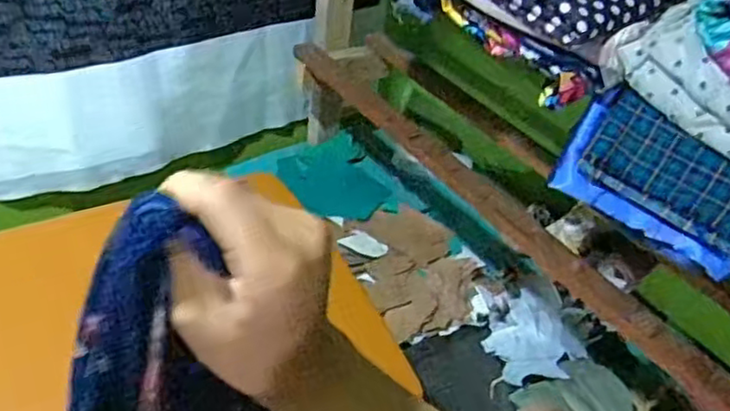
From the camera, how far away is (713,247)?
0.61m

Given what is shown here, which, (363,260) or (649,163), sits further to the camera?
(363,260)

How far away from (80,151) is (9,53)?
0.650 ft

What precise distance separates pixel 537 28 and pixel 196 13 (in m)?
0.64

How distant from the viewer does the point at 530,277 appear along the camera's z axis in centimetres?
115.4

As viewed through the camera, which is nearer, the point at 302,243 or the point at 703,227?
the point at 302,243

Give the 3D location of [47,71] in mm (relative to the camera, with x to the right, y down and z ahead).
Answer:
(-487, -206, 996)

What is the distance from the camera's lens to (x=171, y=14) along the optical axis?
1.07 m

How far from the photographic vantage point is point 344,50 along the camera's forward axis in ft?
4.00

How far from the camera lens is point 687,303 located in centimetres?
110.1

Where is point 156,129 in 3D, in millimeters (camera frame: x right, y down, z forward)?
(-374, -138, 1177)

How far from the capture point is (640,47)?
629 mm

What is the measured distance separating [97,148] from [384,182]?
1.731ft

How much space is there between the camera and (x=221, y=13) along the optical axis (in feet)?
3.66

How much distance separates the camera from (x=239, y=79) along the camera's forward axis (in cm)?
124.9

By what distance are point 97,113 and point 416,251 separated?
58.5 cm

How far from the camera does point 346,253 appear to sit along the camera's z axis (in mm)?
1167

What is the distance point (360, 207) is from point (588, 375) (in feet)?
1.60

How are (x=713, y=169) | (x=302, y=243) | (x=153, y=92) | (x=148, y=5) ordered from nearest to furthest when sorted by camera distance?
(x=302, y=243), (x=713, y=169), (x=148, y=5), (x=153, y=92)

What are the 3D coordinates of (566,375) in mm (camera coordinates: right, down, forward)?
(278, 233, 963)

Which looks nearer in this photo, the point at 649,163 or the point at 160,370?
the point at 160,370

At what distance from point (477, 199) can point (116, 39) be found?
61.2cm

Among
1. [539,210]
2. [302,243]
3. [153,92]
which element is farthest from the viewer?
[539,210]
